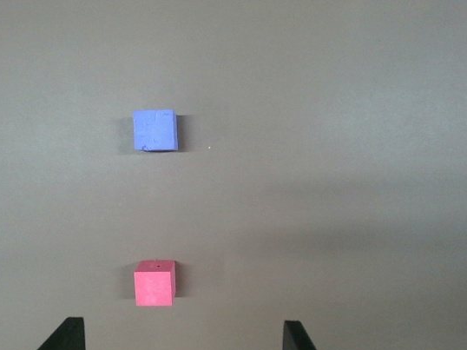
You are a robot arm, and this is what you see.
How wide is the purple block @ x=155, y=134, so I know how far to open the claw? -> ~6 centimeters.
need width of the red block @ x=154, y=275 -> ~7 centimeters.
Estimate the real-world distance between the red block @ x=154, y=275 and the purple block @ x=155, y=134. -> ~22 centimeters.
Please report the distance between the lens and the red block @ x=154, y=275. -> ~54 centimeters.
